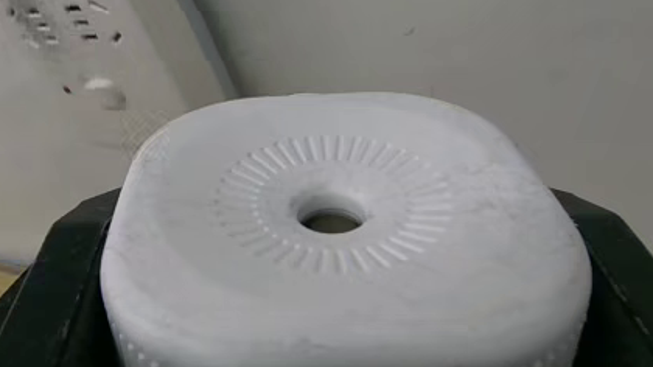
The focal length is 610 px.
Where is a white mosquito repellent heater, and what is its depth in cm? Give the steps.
Position in the image: (347, 279)
Edge pixels: (104, 301), (586, 301)
Apparent size = 586 - 104 = 482 px
Actual size ~ 5.0 cm
Depth = focal length * actual size / apparent size = 610 * 5.0 / 482 = 6.3 cm
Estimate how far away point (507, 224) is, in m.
0.068
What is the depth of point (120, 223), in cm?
7.0
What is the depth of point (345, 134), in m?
0.087
